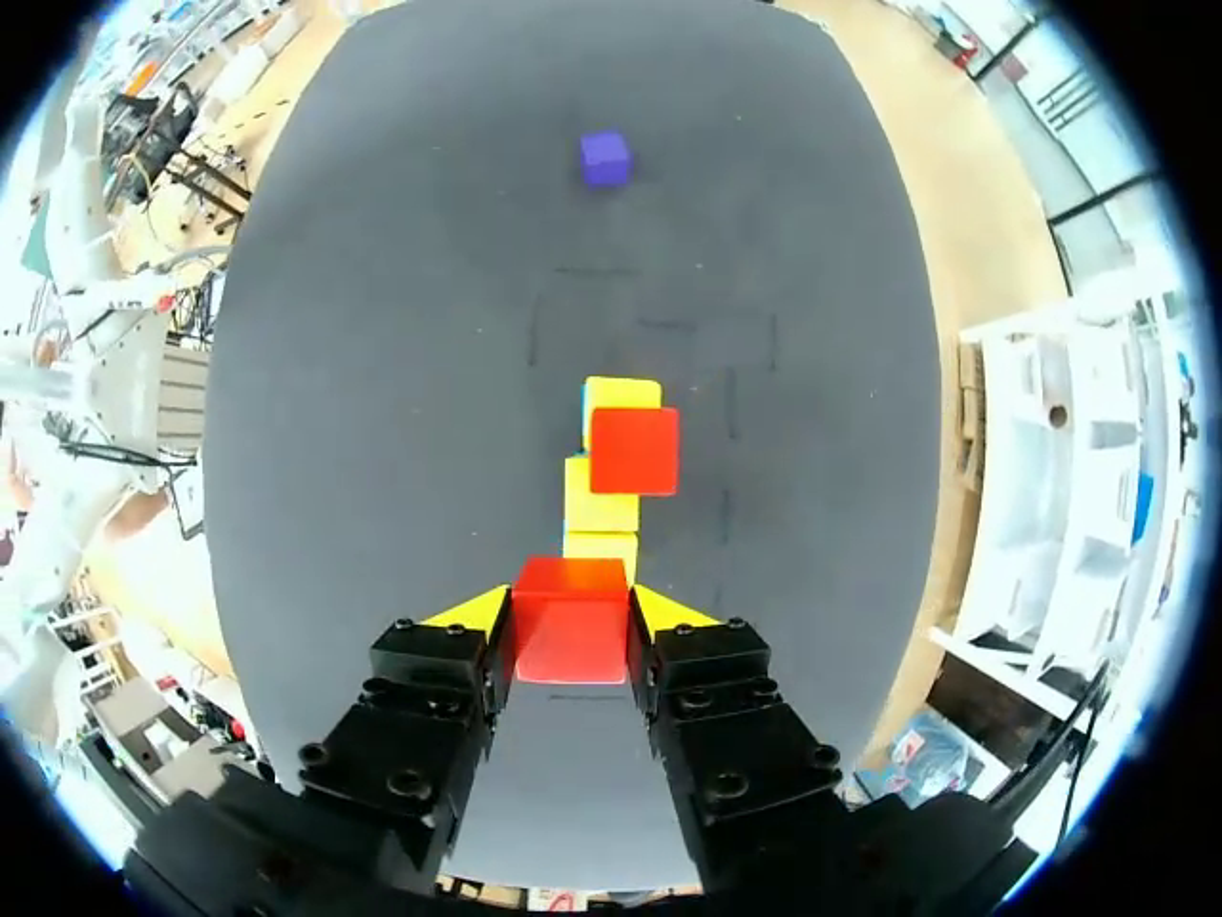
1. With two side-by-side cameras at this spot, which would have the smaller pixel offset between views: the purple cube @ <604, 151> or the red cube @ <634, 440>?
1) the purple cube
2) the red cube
1) the purple cube
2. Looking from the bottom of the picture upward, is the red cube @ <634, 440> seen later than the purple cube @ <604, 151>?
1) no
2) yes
1) no
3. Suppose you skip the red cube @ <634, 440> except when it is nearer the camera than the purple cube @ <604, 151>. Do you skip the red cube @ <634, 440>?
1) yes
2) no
2) no
